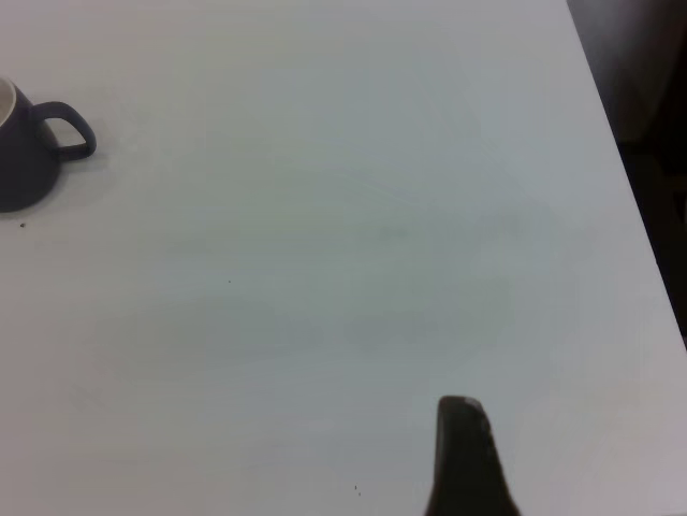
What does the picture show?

A dark grey mug sits at the left edge of a mostly empty white table, with a dark gripper finger at the bottom.

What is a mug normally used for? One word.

Drinking

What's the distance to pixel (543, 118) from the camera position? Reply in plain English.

Seen from the camera, pixel (543, 118) lies at a depth of 60.2 centimeters.

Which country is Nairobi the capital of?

Kenya

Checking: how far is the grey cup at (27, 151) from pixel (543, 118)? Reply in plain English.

The estimated distance from pixel (543, 118) to the grey cup at (27, 151) is 44.3 centimeters.

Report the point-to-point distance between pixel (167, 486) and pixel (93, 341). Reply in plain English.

The distance from pixel (167, 486) to pixel (93, 341) is 12.9 centimeters.

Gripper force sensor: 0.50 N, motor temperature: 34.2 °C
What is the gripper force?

The gripper force is 0.50 N.

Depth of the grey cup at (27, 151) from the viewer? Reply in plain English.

The depth at the grey cup at (27, 151) is 51.9 centimeters.

